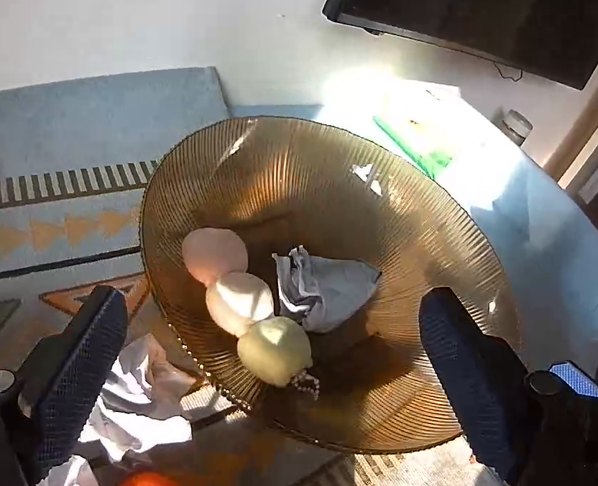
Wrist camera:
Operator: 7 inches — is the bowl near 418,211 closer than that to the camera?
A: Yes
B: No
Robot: B
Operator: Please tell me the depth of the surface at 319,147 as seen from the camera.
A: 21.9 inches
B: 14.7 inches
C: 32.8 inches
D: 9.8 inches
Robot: B
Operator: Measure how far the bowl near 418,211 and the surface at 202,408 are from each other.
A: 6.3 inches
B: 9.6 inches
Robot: B
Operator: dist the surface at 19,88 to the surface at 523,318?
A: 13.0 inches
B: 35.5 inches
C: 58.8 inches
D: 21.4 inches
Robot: D
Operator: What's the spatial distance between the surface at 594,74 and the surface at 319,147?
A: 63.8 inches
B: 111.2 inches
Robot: A
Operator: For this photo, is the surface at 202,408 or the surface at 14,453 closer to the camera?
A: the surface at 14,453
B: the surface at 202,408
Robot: A
